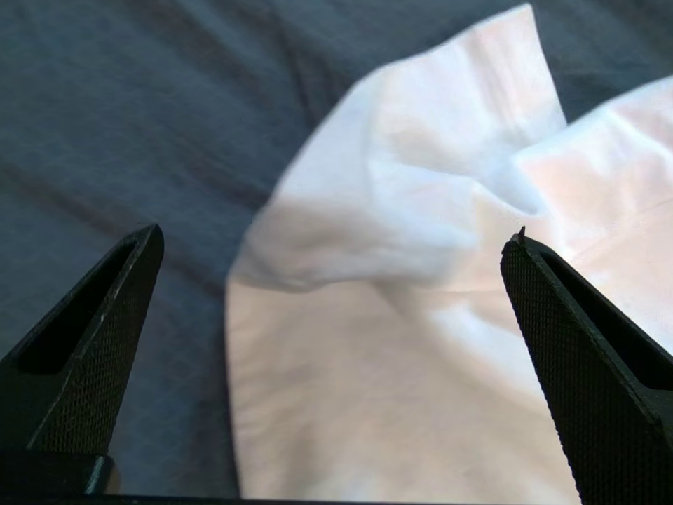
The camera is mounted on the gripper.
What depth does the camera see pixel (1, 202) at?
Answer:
The depth of pixel (1, 202) is 14 cm.
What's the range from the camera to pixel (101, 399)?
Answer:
In this image, the depth of pixel (101, 399) is roughly 8 cm.
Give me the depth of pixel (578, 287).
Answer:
Looking through the camera, pixel (578, 287) is about 10 cm away.
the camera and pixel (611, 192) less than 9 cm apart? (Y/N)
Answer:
N
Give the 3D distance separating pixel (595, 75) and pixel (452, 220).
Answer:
The estimated distance from pixel (452, 220) to pixel (595, 75) is 13 cm.
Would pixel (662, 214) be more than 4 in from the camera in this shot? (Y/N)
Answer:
Y
